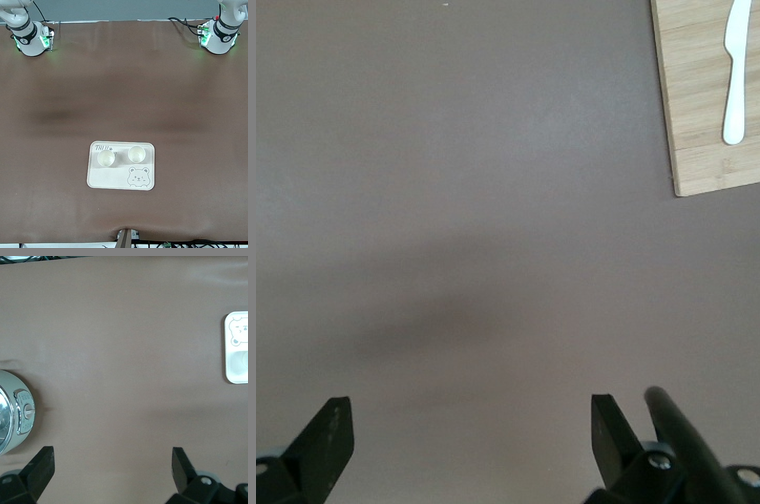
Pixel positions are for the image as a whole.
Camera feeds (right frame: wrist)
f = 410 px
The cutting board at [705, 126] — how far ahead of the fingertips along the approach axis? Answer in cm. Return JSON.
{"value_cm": 32.2}
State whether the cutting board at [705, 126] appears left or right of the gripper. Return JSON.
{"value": "right"}
